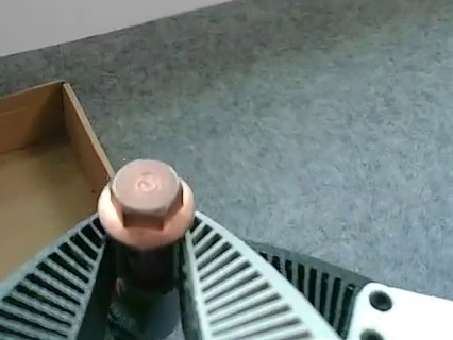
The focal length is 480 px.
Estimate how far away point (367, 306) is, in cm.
11.1
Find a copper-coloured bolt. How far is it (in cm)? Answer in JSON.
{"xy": [146, 206], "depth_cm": 10.5}
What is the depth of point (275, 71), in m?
0.50
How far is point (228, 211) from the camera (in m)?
0.39
